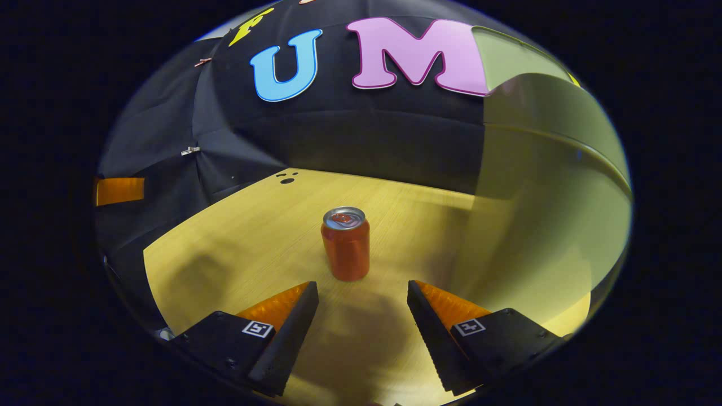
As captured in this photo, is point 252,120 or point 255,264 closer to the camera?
point 255,264

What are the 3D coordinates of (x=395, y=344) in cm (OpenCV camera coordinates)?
(4.2, 18.5, 15.8)

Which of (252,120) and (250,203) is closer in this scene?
(250,203)

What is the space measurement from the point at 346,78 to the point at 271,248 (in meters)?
0.511

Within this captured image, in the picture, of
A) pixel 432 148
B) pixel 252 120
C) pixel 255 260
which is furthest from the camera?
pixel 252 120

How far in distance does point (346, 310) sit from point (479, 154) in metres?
0.490

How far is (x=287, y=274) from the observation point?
27.2 cm

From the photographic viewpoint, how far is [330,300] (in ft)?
0.744

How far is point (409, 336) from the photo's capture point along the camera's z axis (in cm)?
16.7

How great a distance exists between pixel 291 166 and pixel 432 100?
25.87 inches

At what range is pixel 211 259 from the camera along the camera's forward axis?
0.282 m

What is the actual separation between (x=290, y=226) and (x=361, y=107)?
0.398 m

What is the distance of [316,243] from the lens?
1.133 ft

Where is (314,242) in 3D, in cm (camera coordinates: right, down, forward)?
(-9.2, 7.4, 34.7)

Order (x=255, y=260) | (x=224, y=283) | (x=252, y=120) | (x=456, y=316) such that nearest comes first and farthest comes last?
(x=456, y=316) → (x=224, y=283) → (x=255, y=260) → (x=252, y=120)

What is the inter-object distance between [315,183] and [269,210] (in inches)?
8.34

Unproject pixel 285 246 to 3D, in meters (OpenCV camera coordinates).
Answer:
(-0.151, 0.083, 0.339)

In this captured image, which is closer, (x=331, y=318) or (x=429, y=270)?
(x=331, y=318)

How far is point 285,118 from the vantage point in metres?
0.533

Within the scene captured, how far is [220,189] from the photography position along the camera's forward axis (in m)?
0.775

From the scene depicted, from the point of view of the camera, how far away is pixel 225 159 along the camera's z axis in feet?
2.337

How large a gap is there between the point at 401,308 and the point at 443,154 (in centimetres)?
43.2

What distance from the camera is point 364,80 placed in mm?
355
